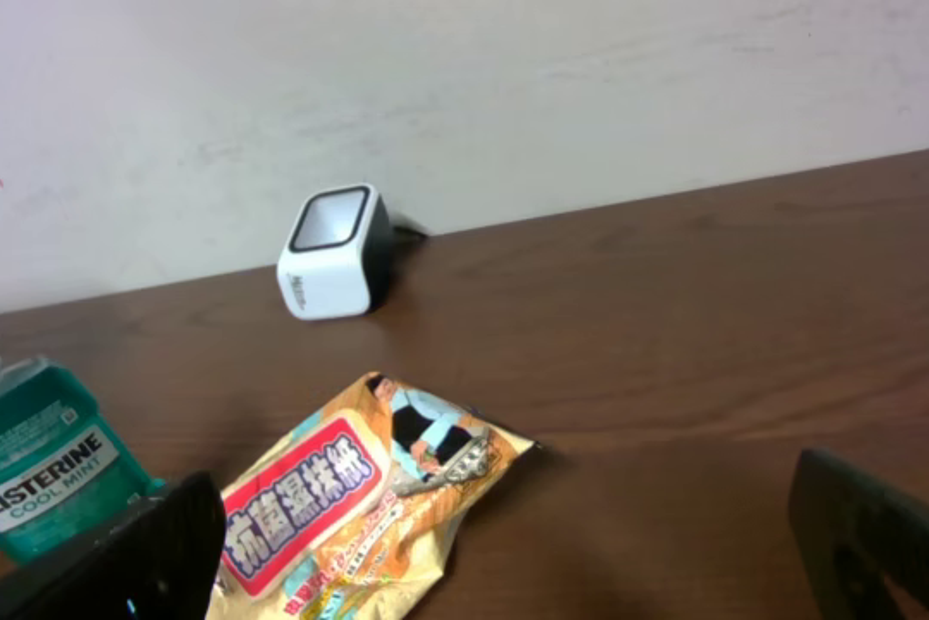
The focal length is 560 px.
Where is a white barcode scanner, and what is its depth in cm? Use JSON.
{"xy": [331, 254], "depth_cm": 49.7}
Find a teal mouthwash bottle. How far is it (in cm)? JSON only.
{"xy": [35, 474], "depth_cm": 26.2}
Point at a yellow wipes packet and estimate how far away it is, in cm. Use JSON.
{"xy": [353, 500], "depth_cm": 26.4}
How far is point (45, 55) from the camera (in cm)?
57.9
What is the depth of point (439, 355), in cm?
42.6
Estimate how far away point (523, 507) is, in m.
0.290
